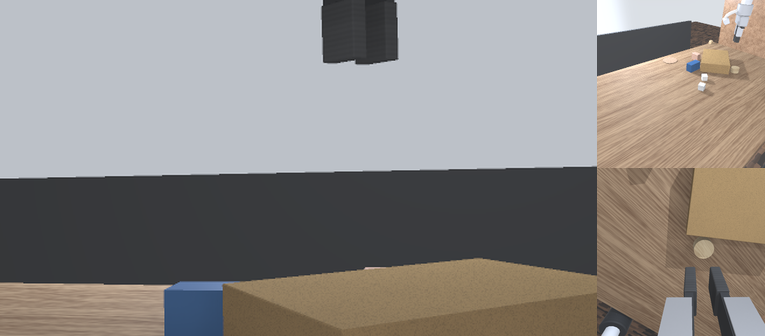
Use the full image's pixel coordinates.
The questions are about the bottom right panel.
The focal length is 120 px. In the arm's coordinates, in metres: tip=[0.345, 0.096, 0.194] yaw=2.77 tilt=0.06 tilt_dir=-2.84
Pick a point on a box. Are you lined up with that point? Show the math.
Box: pixel (746, 205)
Spot straight below the gripper: (691, 229)
Offset right in the picture ≈ 0.096 m
Offset up in the picture ≈ 0.056 m
Picture right, in the arm's axes = (cos(yaw), sin(yaw)) = (cos(2.77), sin(2.77)) = (-0.932, 0.363)
Picture up, in the arm's axes = (-sin(yaw), cos(yaw)) = (-0.363, -0.932)
Move = offset right × picture right + offset up × picture up = 0.096 × (-0.932, 0.363) + 0.056 × (-0.363, -0.932) = (-0.110, -0.017) m
Goal = tip + move = (0.345, 0.096) + (-0.110, -0.017) = (0.235, 0.079) m
Distance to move = √((-0.110)² + (-0.017)²) = 0.111 m
Lined up (within 0.02 m)? 0.111 ≥ 0.02, so no
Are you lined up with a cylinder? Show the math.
Cylinder: pixel (703, 247)
Spot straight below the gripper: (691, 229)
Offset right in the picture ≈ 0.027 m
Offset up in the picture ≈ -0.036 m
Picture right, in the arm's axes = (cos(yaw), sin(yaw)) = (cos(2.77), sin(2.77)) = (-0.932, 0.363)
Picture up, in the arm's axes = (-sin(yaw), cos(yaw)) = (-0.363, -0.932)
Move = offset right × picture right + offset up × picture up = 0.027 × (-0.932, 0.363) + (-0.036) × (-0.363, -0.932) = (-0.012, 0.043) m
Goal = tip + move = (0.345, 0.096) + (-0.012, 0.043) = (0.333, 0.139) m
Distance to move = √((-0.012)² + 0.043²) = 0.045 m
Lined up (within 0.02 m)? 0.045 ≥ 0.02, so no
